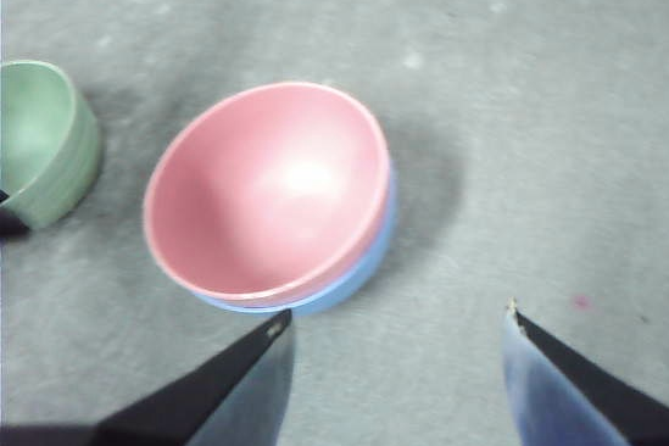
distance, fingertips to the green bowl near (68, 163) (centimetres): 37
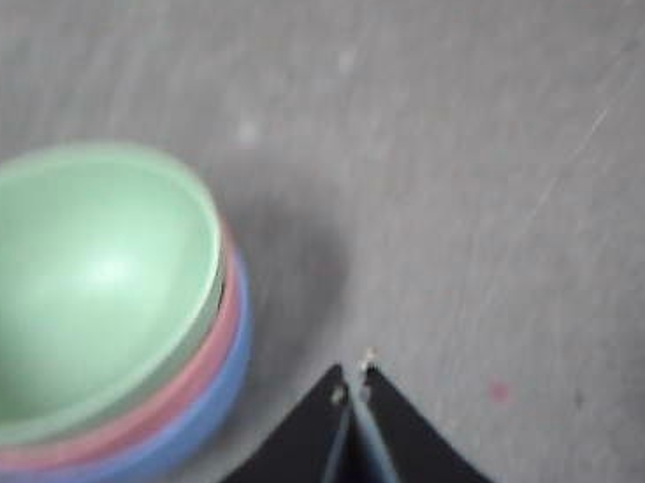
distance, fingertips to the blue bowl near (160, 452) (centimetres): 21
